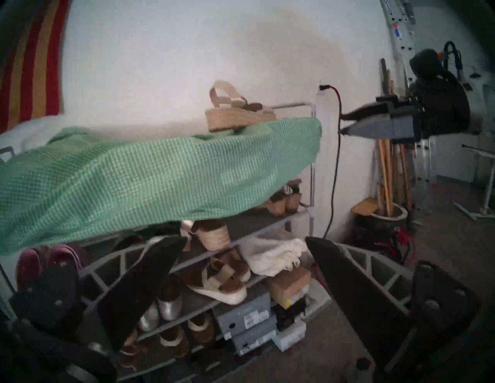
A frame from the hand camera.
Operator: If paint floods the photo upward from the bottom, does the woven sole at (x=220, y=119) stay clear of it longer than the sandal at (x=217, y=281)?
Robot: yes
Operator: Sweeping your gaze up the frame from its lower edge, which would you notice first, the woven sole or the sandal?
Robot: the sandal
